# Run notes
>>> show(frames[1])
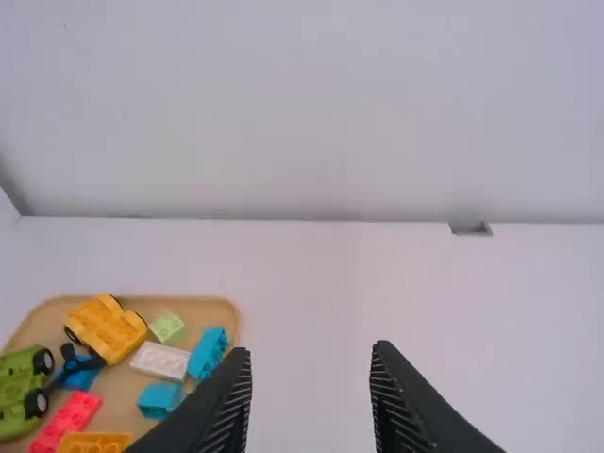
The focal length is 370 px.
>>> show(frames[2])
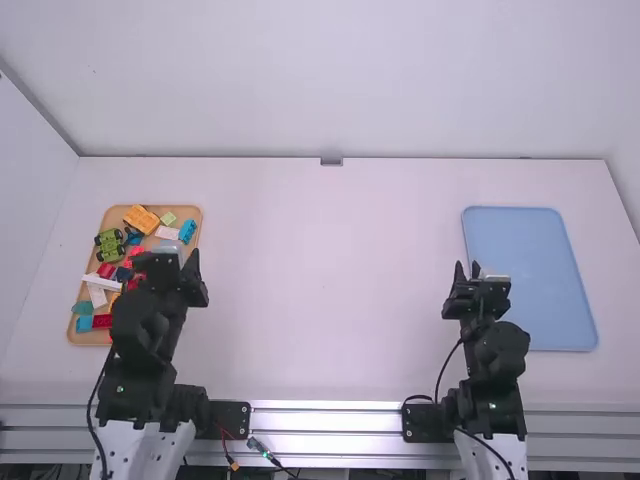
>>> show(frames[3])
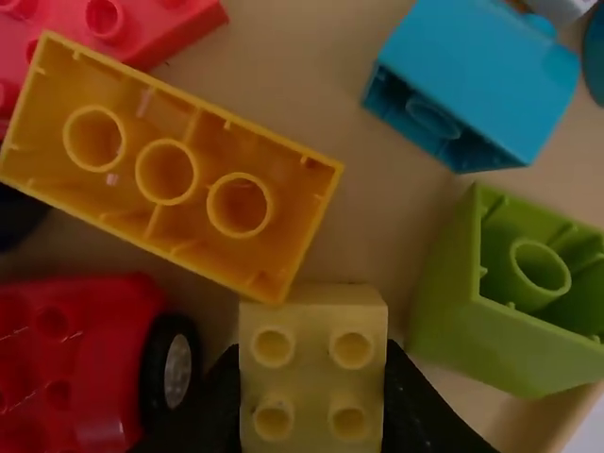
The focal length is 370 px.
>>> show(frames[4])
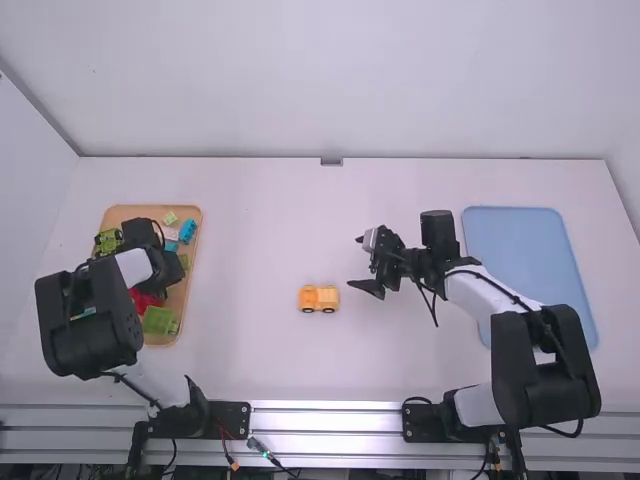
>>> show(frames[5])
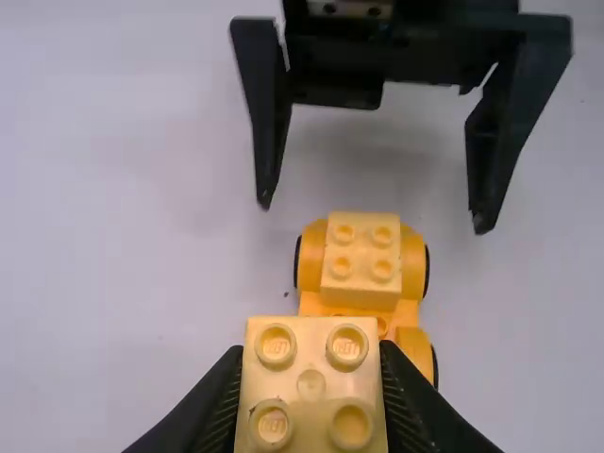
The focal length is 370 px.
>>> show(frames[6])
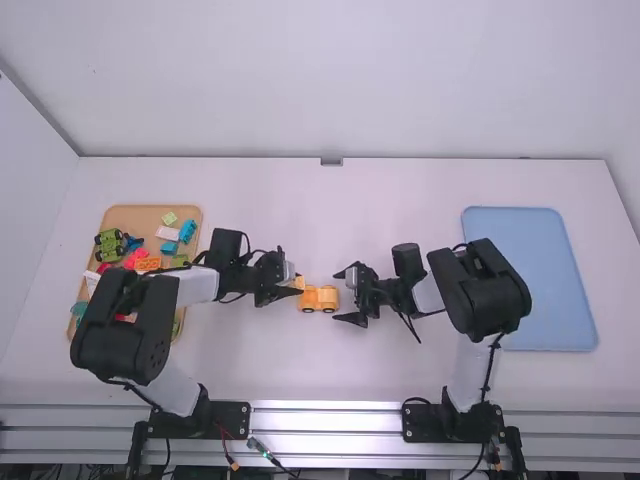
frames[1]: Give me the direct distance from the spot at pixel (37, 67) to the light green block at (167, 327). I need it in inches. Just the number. 15.3
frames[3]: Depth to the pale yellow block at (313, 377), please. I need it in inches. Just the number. 3.1
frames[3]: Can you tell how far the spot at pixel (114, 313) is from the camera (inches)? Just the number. 3.2
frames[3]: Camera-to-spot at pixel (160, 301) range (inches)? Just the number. 3.6
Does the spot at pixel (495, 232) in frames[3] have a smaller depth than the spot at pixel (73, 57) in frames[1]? yep
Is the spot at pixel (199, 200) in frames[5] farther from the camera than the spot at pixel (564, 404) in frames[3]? yep
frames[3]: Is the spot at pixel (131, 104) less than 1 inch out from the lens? nope
